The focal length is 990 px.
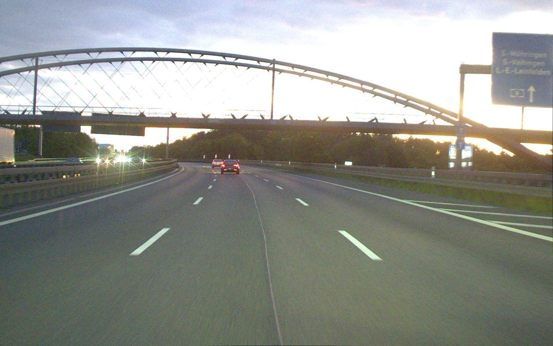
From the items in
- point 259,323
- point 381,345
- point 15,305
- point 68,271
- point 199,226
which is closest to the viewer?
point 381,345

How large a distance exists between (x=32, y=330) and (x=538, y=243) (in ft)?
37.9

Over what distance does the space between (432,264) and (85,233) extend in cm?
831

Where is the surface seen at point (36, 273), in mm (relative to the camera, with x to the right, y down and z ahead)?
(-3135, 1362, 13004)

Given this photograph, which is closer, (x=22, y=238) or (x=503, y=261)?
(x=503, y=261)

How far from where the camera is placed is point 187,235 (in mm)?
19266

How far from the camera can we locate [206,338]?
8.45 meters

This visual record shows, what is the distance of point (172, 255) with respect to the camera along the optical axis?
617 inches

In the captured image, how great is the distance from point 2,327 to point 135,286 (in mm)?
3067

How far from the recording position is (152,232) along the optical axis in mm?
19961

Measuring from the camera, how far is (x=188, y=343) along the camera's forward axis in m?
8.20

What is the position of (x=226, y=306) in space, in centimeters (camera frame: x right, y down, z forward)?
(-50, 141, 1023)

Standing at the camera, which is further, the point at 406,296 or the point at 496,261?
the point at 496,261

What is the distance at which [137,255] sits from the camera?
1546 cm

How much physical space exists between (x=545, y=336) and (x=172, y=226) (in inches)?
565

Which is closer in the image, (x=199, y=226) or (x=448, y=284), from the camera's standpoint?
(x=448, y=284)

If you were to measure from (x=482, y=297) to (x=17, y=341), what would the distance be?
17.2ft

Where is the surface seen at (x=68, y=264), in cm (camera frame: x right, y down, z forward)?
(-294, 135, 1409)

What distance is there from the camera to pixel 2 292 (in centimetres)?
1135

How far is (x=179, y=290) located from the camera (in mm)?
11492

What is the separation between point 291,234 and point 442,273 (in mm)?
6450

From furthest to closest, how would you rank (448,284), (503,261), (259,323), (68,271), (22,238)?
(22,238) > (503,261) > (68,271) > (448,284) > (259,323)

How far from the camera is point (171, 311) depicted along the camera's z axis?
990 centimetres
